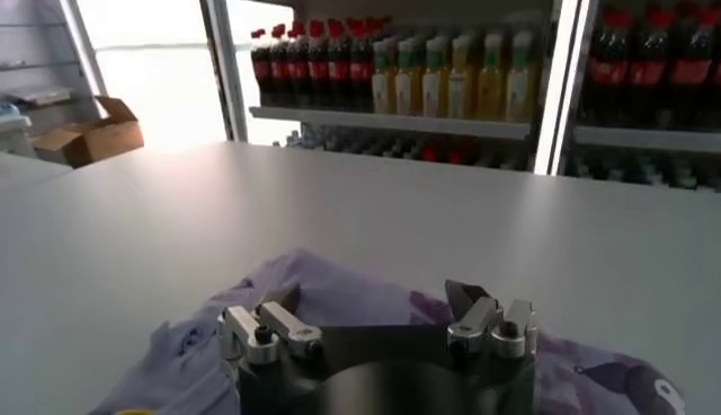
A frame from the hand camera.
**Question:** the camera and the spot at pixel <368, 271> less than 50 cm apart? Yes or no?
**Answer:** Yes

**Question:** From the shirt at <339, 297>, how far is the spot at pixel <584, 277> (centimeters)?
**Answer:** Approximately 19.6 cm

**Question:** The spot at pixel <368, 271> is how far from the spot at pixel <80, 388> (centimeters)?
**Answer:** Approximately 21.1 cm

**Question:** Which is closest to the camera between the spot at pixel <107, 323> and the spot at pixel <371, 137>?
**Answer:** The spot at pixel <107, 323>

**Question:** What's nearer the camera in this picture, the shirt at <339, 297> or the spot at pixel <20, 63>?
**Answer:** The shirt at <339, 297>

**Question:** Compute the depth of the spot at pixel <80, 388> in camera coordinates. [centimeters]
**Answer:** Approximately 23.0 cm

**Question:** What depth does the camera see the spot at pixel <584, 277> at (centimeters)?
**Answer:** Approximately 29.9 cm

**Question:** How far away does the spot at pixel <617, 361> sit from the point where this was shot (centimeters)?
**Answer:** Approximately 21.4 cm

